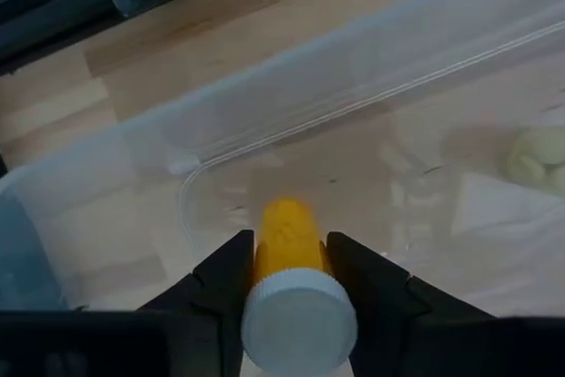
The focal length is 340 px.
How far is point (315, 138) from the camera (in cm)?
13.2
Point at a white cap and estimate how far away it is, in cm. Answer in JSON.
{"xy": [298, 323], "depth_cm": 7.3}
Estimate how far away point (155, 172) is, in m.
0.14
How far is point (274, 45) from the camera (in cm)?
12.8
